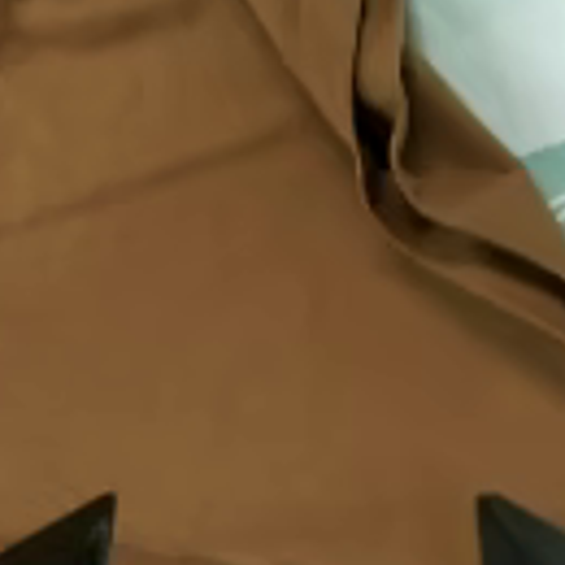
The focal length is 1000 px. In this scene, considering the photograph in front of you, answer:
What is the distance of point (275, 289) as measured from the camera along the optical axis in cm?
34.7

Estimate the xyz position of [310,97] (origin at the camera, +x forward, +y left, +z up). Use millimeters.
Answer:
(328, -9, 60)

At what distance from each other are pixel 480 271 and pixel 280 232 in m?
0.078

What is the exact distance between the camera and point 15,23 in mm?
384

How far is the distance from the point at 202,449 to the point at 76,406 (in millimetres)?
63

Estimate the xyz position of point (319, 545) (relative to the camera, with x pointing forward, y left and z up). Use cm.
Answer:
(34.3, -1.3, -9.2)

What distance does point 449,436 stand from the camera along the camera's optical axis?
1.026 ft

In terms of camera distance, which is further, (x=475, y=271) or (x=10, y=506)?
(x=10, y=506)

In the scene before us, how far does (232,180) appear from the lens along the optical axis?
13.93 inches

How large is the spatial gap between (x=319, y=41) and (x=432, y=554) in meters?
0.168

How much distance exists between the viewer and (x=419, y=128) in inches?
12.07

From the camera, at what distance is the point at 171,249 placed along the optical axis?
1.217ft

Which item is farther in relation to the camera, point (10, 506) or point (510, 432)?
point (10, 506)

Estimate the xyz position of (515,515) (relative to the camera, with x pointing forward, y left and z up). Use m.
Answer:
(0.182, -0.043, -0.043)

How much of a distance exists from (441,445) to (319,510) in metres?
0.054

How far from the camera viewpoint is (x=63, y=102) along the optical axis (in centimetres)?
38.5

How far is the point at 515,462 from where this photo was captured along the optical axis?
30.0cm

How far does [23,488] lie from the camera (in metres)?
0.417

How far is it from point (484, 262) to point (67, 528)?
0.539ft
